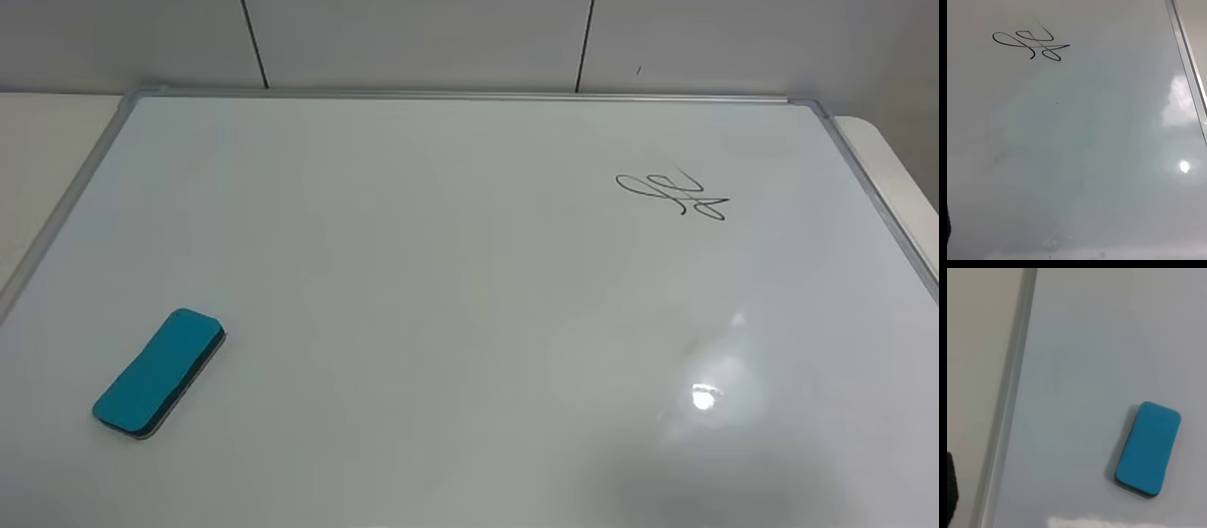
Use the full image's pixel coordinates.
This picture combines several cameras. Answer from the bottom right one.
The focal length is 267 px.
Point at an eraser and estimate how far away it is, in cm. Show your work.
Location: (1148, 448)
Endpoints: (1134, 490), (1163, 406)
Size in pixels = √((1163 − 1134)² + (490 − 406)²) = 89 px
Actual size ≈ 9.9 cm
Depth = focal length × actual size ÷ size in pixels = 267 × 9.9 ÷ 89 = 29.7 cm
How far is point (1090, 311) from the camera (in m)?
0.385
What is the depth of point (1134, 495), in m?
0.286
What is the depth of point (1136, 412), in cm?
32.2
